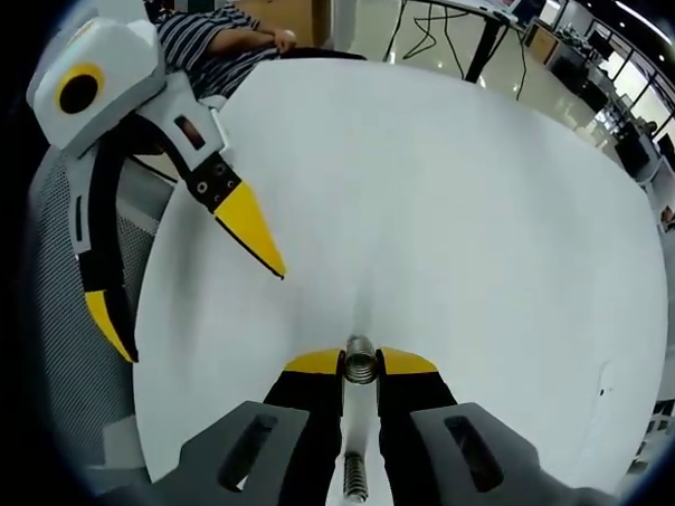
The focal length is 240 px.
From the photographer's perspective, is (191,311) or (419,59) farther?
(419,59)

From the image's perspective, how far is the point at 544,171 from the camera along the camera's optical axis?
218 mm

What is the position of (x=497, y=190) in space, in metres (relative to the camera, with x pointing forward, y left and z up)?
(0.207, -0.172, 0.068)

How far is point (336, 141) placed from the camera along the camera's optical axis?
22.9 cm

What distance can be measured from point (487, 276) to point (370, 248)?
0.11 meters

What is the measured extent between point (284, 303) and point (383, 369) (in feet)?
0.36

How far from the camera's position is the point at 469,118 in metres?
0.24

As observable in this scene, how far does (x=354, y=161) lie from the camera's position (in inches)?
8.63

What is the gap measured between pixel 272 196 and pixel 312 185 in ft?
0.13

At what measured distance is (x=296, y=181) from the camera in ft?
0.70

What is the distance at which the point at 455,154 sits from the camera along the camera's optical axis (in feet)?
0.73

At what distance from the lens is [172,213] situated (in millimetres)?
209

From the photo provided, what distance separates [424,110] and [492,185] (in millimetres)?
130

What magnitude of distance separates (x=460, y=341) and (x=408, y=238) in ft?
0.32

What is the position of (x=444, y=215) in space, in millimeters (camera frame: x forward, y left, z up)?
(199, -97, 35)

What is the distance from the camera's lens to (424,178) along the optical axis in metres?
0.21

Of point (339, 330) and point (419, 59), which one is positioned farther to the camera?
point (419, 59)

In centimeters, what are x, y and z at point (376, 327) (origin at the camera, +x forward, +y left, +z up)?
(17.1, -2.9, -5.7)

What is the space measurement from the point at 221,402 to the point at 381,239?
196 millimetres

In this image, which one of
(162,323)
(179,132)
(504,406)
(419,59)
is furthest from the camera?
(419,59)

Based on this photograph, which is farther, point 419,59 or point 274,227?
point 419,59

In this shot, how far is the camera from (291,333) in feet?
0.56

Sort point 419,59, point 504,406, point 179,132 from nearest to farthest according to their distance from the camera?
1. point 179,132
2. point 504,406
3. point 419,59
